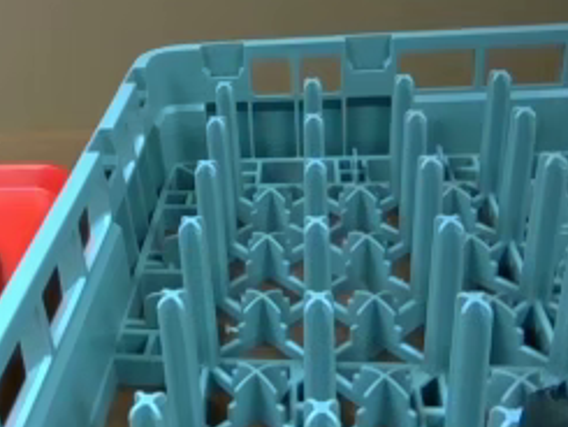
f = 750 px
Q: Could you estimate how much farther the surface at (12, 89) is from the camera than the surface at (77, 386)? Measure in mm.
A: 306
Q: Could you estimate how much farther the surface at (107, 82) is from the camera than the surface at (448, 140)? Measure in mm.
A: 92
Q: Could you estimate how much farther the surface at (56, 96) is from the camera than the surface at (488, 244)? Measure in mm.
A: 170
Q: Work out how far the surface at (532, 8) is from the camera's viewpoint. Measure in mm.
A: 589
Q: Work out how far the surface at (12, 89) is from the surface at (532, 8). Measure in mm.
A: 422
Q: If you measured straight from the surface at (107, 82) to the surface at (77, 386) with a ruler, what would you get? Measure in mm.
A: 361
